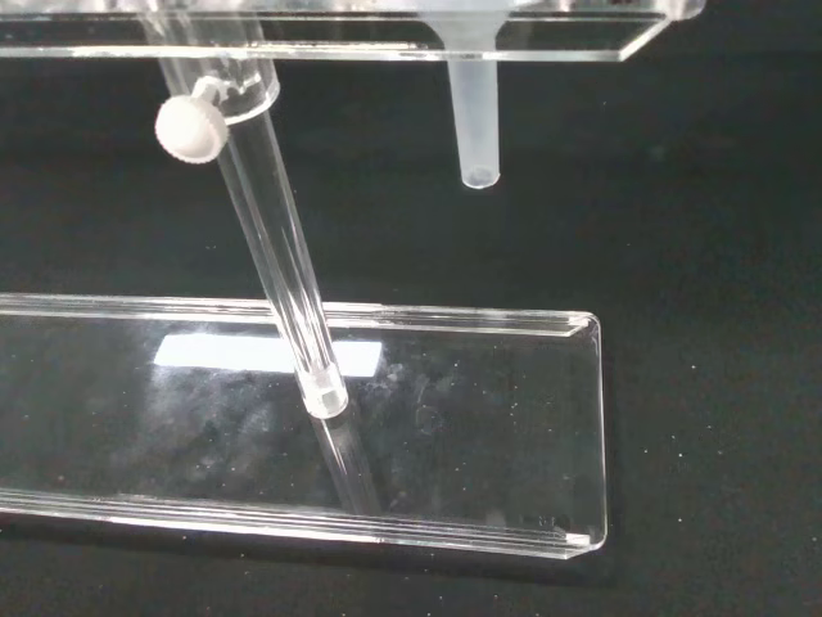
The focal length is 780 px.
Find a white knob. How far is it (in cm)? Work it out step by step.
Pixel: (189, 127)
Opposite edges: (177, 157), (205, 100)
Span in pixels = sqrt((205 - 177)^2 + (157 - 100)^2) = 64 px
Physical span ≈ 1.3 cm
Depth = focal length * physical span / span in pixels = 780 * 1.3 / 64 = 15.8 cm
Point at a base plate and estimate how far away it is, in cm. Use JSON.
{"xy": [152, 411], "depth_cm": 29.5}
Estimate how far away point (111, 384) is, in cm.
30.5
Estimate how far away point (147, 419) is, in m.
0.29
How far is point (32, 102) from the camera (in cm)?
44.6
